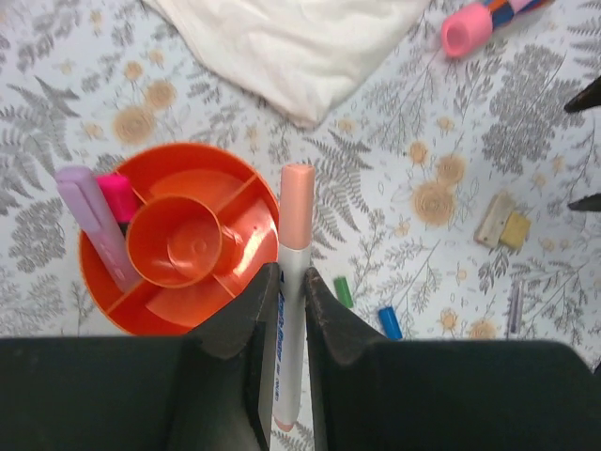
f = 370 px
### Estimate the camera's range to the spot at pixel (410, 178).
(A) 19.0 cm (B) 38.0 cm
B

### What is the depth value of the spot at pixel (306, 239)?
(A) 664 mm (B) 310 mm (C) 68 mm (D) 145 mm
D

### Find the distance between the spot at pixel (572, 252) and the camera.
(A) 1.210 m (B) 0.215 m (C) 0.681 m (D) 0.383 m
D

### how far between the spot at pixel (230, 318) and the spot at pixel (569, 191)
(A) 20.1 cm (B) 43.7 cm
B

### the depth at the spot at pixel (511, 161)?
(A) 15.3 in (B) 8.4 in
A

